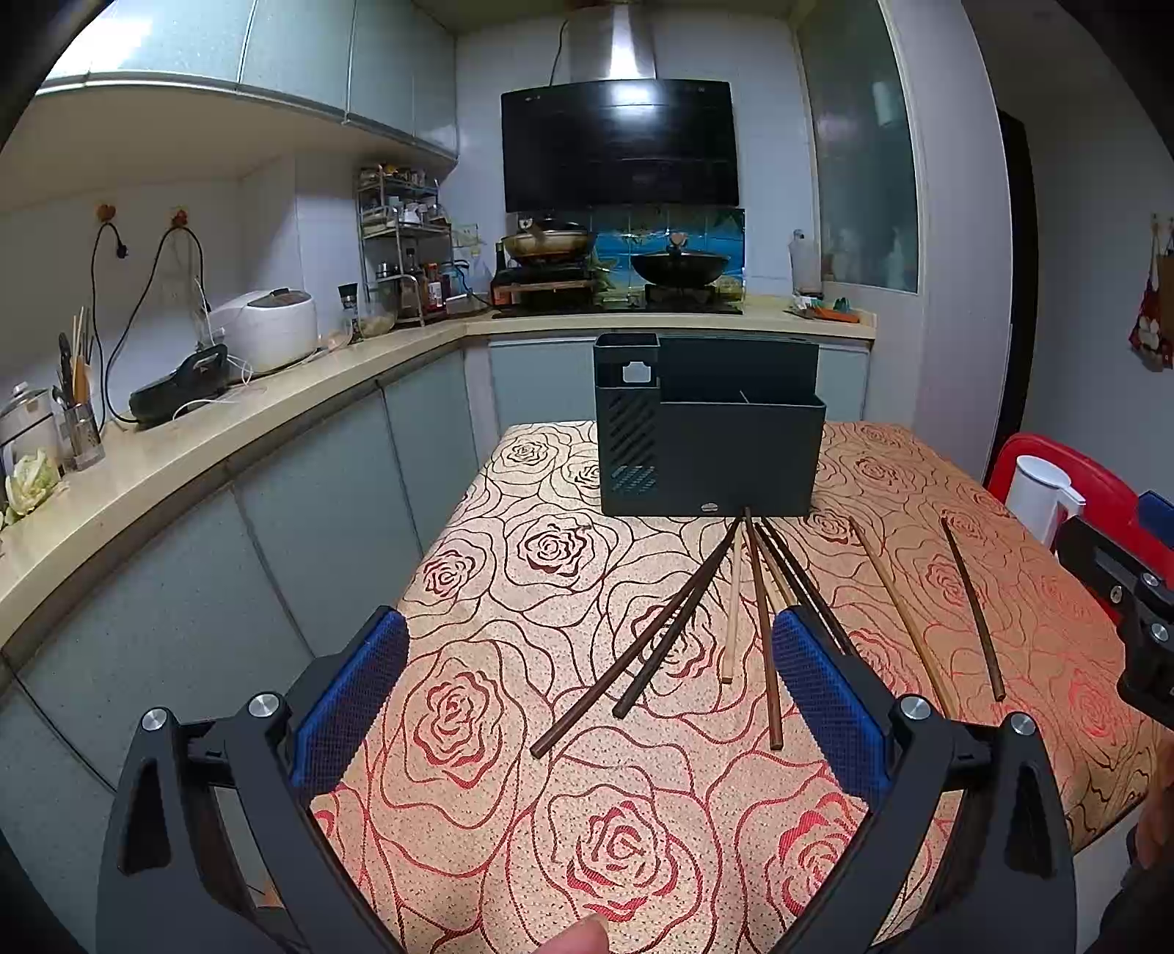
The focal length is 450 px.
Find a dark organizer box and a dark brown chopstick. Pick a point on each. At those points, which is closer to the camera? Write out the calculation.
Dark organizer box: pixel (706, 425), depth ≈ 38.2 cm
Dark brown chopstick: pixel (968, 584), depth ≈ 28.5 cm
Depths: 28.5 < 38.2
Closer: dark brown chopstick
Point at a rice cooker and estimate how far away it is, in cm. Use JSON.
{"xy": [271, 329], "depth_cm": 82.8}
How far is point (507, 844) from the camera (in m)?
0.163
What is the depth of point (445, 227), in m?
1.470
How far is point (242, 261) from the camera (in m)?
0.959
